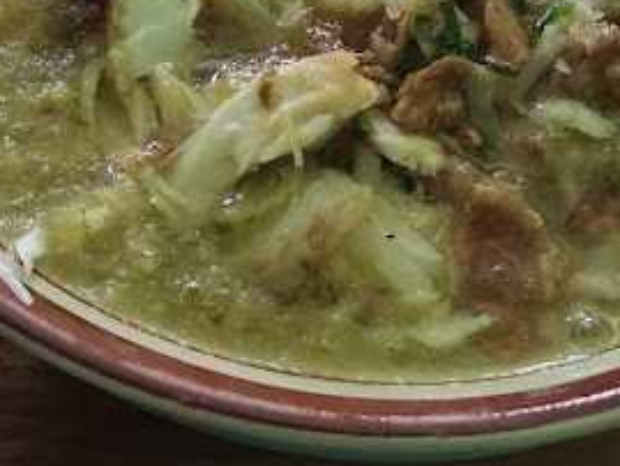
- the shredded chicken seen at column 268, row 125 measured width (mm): 13
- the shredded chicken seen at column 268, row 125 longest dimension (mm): 37
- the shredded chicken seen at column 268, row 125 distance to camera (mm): 396
